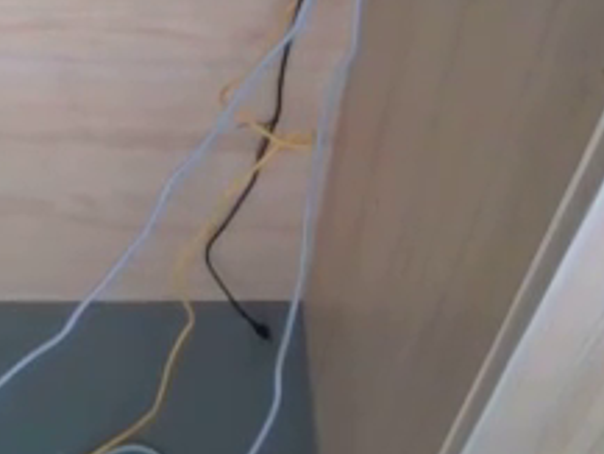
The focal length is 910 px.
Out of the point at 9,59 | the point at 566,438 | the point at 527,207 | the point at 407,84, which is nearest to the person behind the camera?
the point at 527,207

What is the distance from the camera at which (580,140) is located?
0.43 metres

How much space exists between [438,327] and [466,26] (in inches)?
8.13

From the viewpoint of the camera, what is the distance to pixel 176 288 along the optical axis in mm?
1260

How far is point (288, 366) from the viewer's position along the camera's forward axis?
1.23 metres

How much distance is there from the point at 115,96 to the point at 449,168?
0.48 metres

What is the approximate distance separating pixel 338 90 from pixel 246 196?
0.641 ft

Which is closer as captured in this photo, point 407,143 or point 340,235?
point 407,143

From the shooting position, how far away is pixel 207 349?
1232 mm

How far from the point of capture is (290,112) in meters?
1.03

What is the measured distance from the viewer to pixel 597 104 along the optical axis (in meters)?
0.42

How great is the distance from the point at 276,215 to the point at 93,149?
0.24 metres

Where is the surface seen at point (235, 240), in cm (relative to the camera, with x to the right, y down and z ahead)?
(-8.3, 1.8, 119.0)

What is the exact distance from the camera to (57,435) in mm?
1145

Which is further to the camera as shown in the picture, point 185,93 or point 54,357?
point 54,357

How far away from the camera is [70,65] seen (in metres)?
0.97

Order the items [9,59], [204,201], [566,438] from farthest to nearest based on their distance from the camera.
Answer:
[204,201]
[9,59]
[566,438]

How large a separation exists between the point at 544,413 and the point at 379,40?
0.38m

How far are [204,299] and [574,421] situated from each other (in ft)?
2.48

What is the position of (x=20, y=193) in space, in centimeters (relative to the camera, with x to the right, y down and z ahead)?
(-33.4, -4.0, 110.3)

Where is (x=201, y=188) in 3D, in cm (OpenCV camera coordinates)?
(-11.8, -4.6, 111.6)

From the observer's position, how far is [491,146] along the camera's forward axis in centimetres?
55.7

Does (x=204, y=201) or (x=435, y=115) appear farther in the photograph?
(x=204, y=201)
